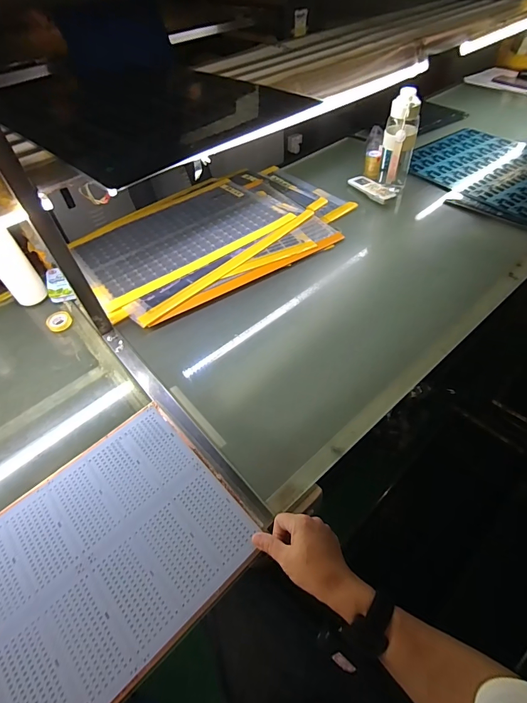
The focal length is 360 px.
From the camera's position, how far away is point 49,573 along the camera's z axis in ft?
1.498

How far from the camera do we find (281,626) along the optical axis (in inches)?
19.53

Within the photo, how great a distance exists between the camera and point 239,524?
0.488m

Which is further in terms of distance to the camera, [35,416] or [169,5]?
[169,5]

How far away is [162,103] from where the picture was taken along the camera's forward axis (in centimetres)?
145.1

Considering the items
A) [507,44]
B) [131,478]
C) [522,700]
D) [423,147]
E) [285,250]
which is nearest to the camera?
[522,700]

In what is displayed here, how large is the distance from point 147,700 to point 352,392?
97.3cm

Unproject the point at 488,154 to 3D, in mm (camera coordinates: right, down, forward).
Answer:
(695, -609, 1114)

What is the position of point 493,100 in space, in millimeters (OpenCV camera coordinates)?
(1089, -1187, 1709)

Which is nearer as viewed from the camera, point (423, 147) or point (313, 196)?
point (313, 196)

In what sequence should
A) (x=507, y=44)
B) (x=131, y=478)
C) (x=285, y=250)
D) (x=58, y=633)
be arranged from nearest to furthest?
(x=58, y=633)
(x=131, y=478)
(x=285, y=250)
(x=507, y=44)

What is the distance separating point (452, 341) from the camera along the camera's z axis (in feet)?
2.220

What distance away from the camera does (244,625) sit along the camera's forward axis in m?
0.521

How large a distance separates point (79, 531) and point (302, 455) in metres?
0.328

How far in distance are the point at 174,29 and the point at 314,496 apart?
167.8 centimetres

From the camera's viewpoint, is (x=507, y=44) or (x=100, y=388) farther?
(x=507, y=44)

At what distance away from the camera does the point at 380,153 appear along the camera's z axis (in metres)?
1.015

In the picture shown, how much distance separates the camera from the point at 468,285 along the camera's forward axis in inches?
32.34

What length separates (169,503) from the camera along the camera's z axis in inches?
19.97

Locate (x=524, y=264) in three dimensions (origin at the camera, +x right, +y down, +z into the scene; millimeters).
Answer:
(576, -192, 795)

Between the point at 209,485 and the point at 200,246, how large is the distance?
59.0 cm

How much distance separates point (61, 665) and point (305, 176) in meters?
1.277

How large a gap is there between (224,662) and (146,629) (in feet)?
0.652
